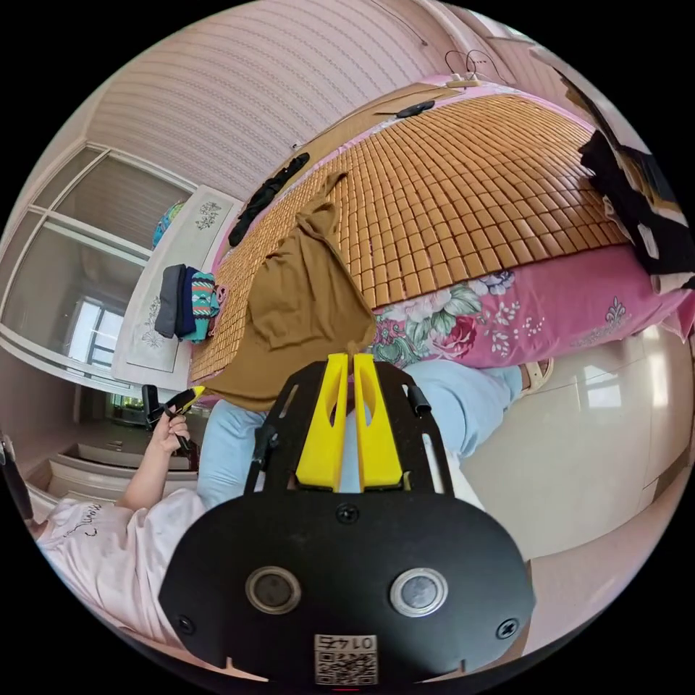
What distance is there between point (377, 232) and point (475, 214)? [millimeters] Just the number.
228

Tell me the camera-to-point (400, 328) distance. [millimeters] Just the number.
358

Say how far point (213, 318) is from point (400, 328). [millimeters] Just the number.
1063

